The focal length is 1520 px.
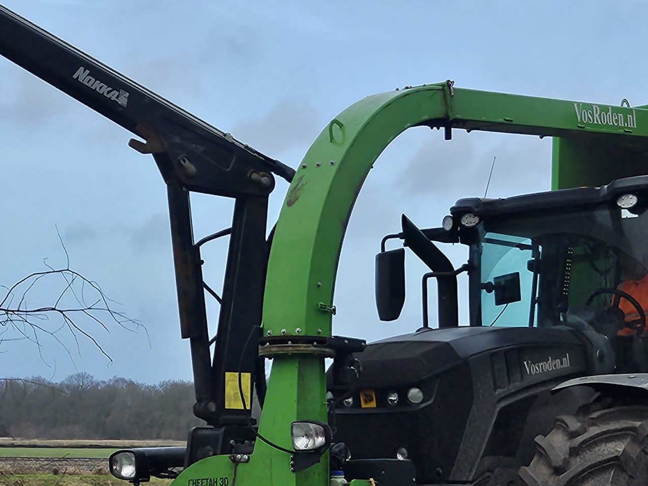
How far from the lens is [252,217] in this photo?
29.1ft

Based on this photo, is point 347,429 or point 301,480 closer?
point 301,480

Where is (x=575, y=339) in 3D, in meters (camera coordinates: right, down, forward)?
(1.48, 0.57, 8.94)

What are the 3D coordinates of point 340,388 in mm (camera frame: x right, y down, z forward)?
(89, 772, 8043)

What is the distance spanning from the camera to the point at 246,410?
28.5 feet

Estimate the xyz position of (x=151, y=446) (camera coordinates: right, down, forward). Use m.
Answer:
(-1.06, 1.25, 9.26)

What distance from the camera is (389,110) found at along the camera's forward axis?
8296 mm

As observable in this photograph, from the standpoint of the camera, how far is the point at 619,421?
7.80 m

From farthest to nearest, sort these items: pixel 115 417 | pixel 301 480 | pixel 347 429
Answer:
1. pixel 115 417
2. pixel 347 429
3. pixel 301 480

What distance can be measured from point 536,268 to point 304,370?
2.35m

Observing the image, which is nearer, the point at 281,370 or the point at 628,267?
the point at 281,370

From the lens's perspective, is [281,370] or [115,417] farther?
[115,417]

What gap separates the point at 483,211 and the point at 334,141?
6.32 ft

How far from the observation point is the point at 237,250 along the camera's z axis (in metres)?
8.86

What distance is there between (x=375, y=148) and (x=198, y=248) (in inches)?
51.2

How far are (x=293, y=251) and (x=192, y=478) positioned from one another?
1.31 m

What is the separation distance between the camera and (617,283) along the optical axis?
30.0 feet

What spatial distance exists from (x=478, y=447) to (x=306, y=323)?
1345mm

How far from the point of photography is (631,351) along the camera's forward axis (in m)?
9.02

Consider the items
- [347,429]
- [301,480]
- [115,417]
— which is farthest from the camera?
[115,417]

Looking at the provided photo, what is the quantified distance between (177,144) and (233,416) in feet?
5.19

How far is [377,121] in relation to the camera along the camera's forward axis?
8190 mm

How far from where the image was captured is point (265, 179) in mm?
8895
